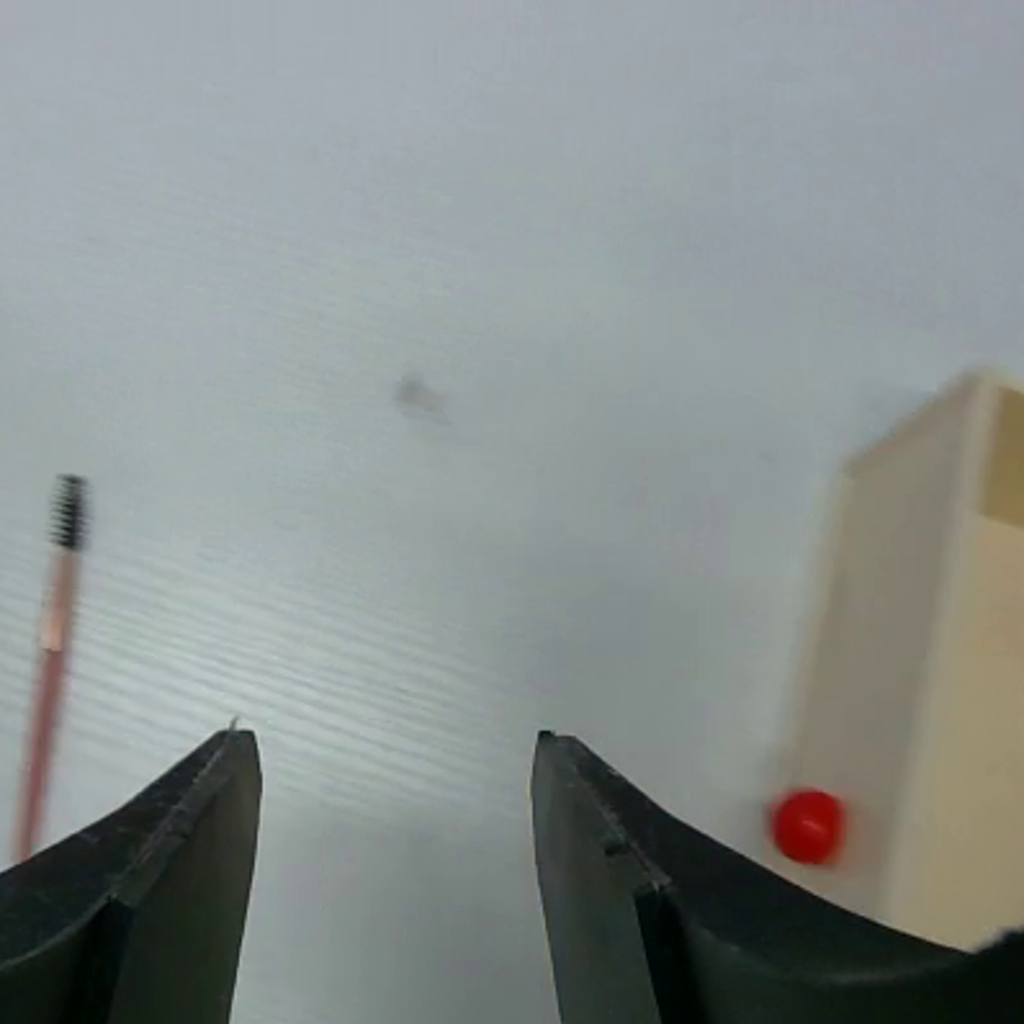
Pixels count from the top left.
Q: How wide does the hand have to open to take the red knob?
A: 1.8 cm
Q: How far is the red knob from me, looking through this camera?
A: 24.6 cm
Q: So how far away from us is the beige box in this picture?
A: 29.6 cm
